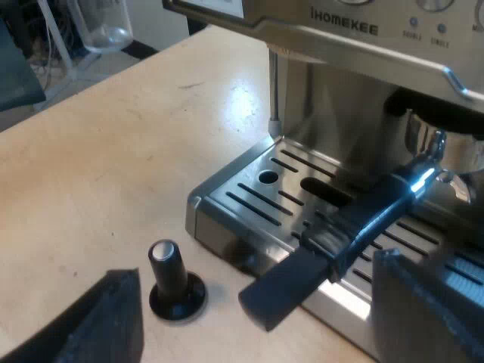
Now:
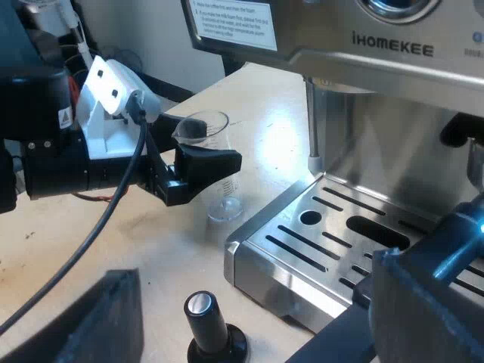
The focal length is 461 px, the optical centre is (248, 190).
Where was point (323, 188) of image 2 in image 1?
[281, 151]
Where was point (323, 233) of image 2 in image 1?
[279, 191]
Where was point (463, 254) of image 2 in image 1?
[392, 209]
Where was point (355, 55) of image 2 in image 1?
[313, 29]
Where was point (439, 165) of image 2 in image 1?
[385, 133]
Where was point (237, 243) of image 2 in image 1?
[199, 198]
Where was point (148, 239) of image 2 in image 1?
[112, 193]
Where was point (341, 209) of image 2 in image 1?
[296, 171]
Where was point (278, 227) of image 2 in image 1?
[238, 184]
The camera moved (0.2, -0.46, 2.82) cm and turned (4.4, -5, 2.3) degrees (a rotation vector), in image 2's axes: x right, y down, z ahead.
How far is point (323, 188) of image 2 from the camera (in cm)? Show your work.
Same point in image 1: (281, 151)
Lens distortion: small
With the camera's turn undone = (281, 151) rotated by (-4.4, 5, -2.3) degrees = (321, 184)
Disparity in y = 184 − 188 = -4 px, too small to triangulate
Depth ≈ 43.8 cm
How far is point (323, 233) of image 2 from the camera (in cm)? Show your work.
Same point in image 1: (279, 191)
Lens distortion: small
With the camera's turn undone = (279, 191) rotated by (-4.4, 5, -2.3) degrees = (321, 225)
Disparity in y = 225 − 233 = -8 px, too small to triangulate
Depth ≈ 39.1 cm
